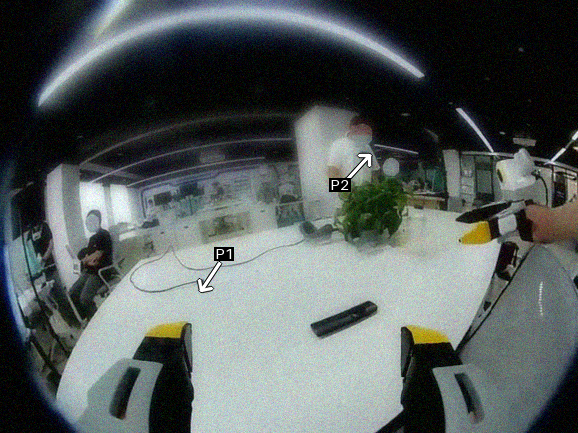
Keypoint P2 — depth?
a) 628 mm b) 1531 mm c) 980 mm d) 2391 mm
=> b)
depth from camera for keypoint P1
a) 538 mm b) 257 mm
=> a)
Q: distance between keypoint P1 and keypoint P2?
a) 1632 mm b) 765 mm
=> a)
